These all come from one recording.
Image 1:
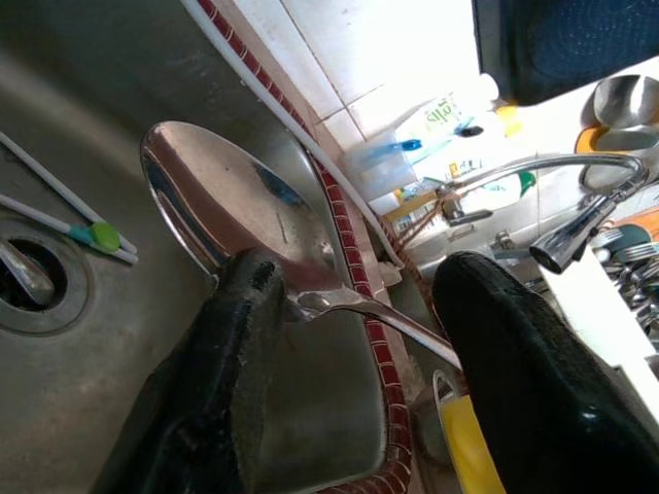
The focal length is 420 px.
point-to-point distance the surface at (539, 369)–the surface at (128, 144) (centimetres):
38.0
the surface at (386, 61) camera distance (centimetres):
47.3
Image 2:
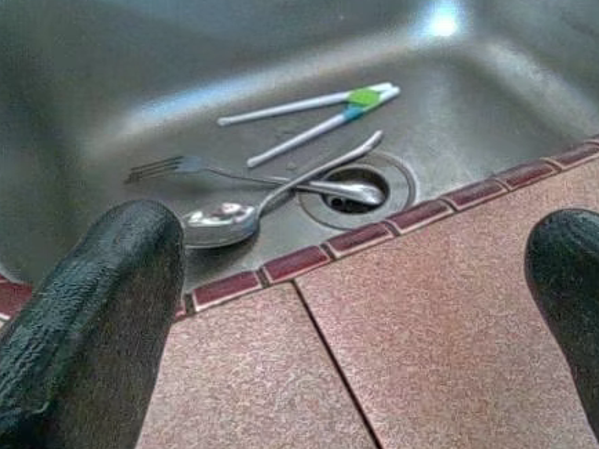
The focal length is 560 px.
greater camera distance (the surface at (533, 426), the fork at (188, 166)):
fork at (188, 166)
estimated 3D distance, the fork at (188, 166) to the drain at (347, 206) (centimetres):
12.3
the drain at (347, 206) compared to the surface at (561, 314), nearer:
surface at (561, 314)
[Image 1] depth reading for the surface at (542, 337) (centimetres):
6.6
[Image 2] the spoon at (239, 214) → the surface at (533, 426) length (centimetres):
27.9
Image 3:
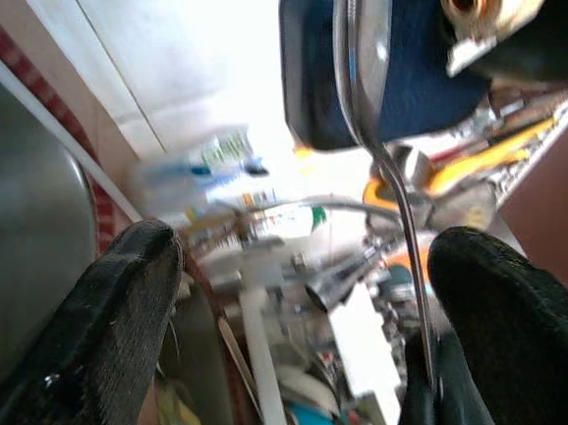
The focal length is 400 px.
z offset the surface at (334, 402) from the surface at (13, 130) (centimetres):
44.0
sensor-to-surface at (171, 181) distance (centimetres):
42.3
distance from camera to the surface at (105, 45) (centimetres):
37.8
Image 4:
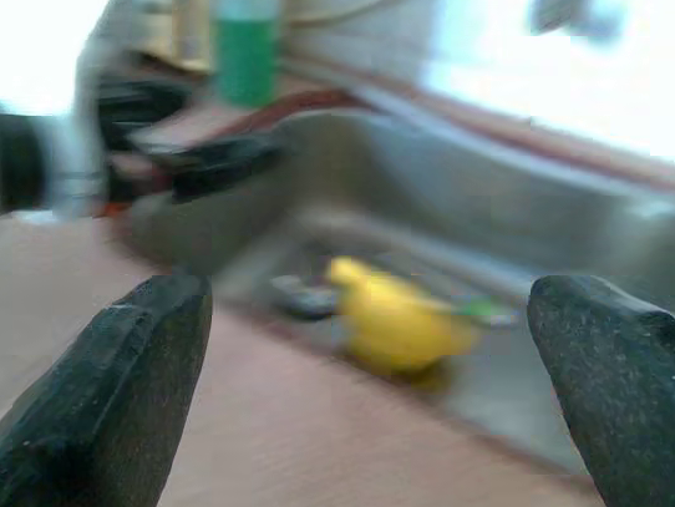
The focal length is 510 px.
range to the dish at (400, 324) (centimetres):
43.0
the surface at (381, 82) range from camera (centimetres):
57.3
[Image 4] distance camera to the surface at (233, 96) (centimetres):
47.6
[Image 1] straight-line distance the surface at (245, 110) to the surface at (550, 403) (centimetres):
35.9
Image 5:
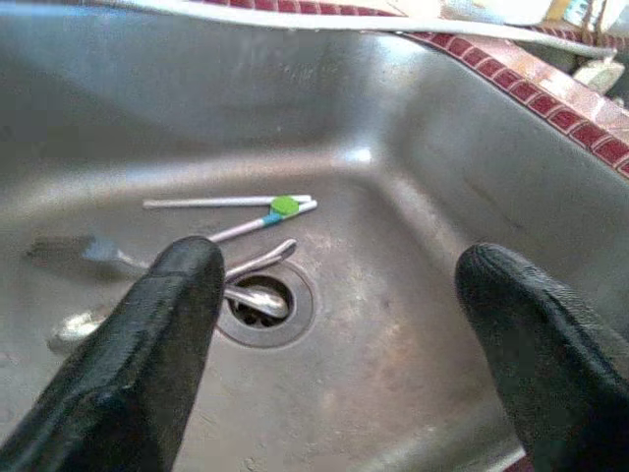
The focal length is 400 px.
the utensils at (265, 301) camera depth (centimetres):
30.2
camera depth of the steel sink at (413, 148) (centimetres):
38.8
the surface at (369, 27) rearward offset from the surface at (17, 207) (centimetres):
5.2
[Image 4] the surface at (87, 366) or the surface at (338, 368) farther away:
surface at (338, 368)
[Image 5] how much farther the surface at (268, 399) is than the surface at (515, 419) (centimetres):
17.7
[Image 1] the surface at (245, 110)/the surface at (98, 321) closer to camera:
surface at (98, 321)
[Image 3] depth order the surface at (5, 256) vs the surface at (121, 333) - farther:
surface at (5, 256)
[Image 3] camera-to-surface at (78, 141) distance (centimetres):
34.1
